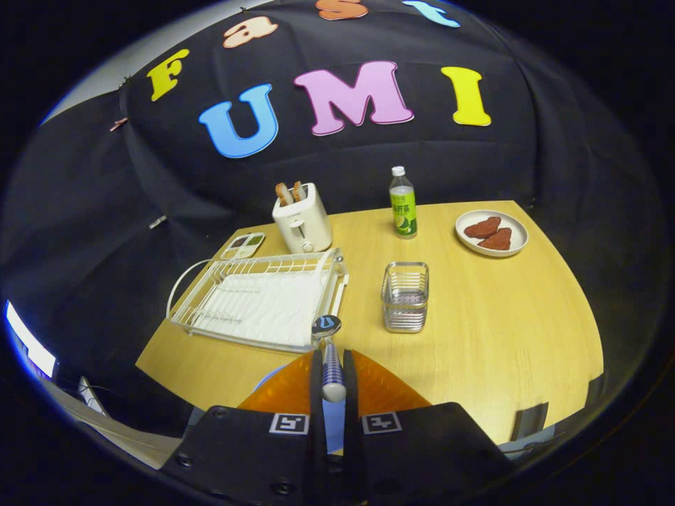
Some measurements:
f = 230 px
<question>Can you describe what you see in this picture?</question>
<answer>Past your gripper, a light wooden table holds a toaster, a dish rack, a bottle, a wire basket and a plate of food, in front of a black cloth with colourful letters.</answer>
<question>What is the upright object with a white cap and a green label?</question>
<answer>A plastic drink bottle</answer>
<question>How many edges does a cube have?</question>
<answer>Twelve edges</answer>
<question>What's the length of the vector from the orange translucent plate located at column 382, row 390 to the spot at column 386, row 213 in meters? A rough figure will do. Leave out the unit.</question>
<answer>0.70</answer>
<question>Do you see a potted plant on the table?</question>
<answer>No, there isn't one.</answer>
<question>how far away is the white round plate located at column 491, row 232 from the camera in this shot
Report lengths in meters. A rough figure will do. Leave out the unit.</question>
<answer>0.49</answer>
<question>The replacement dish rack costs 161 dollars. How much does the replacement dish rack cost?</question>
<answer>The replacement dish rack costs 161 dollars.</answer>
